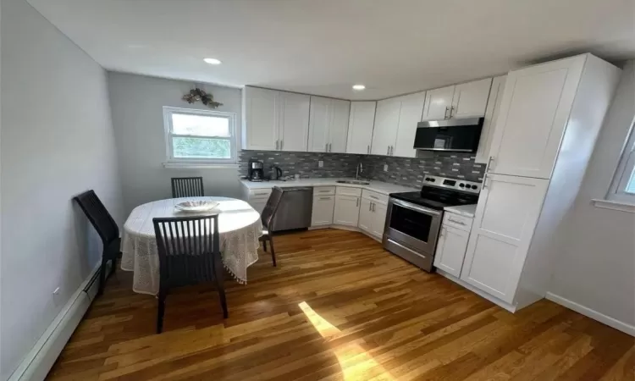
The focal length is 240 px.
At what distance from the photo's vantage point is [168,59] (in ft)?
8.02

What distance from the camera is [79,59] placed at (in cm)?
216

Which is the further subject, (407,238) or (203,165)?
(203,165)

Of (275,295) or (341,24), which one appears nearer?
(341,24)

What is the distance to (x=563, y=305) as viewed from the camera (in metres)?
2.40

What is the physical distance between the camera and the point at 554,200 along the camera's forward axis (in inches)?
80.5

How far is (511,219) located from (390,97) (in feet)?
7.87

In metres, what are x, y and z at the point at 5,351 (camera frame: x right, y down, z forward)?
(-1.61, 0.83, 1.22)

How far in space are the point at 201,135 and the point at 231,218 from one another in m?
1.98

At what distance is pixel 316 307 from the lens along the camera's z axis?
2160mm

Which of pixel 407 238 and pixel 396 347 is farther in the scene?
pixel 407 238

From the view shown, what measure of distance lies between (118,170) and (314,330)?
3.28 metres

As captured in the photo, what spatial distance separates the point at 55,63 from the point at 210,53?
1.11 m

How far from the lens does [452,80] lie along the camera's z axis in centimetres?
270

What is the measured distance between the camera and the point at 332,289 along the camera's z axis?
96.0 inches

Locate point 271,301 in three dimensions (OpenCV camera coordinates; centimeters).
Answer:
(-43, 103, 220)

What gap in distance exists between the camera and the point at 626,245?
204 cm

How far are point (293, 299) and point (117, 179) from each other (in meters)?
2.83

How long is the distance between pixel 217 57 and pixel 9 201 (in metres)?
1.85

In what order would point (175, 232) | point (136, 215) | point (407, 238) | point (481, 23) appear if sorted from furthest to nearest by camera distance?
point (407, 238) → point (136, 215) → point (175, 232) → point (481, 23)

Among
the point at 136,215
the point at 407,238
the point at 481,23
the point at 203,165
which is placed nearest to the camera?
the point at 481,23

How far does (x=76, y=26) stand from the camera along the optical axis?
69.7 inches

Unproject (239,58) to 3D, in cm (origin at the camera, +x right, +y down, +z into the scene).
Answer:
(-77, -129, 232)
